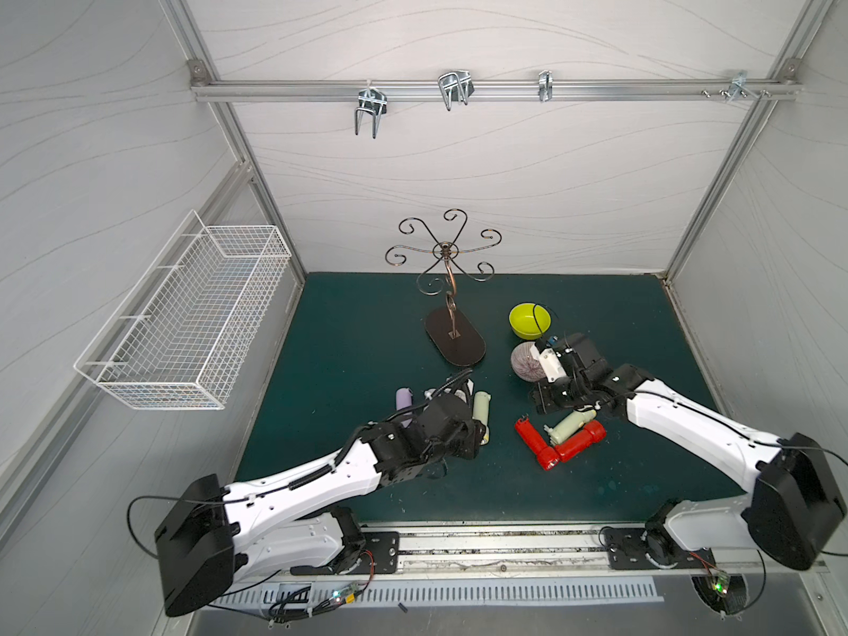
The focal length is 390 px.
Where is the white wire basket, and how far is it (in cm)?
(181, 336), 69.7 cm
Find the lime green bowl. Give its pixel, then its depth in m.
(525, 318), 1.097 m
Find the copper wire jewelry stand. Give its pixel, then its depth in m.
(445, 249), 0.842 m
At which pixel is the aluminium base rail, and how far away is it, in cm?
(622, 548), 74.9 cm
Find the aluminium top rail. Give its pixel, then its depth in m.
(200, 90), 0.784 m
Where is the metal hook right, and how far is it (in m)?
(738, 85), 0.779 m
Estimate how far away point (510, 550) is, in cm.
76.1
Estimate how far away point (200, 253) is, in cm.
76.0
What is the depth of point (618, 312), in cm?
114.6
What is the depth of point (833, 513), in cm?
44.6
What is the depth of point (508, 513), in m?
0.80
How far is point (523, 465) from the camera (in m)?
0.86
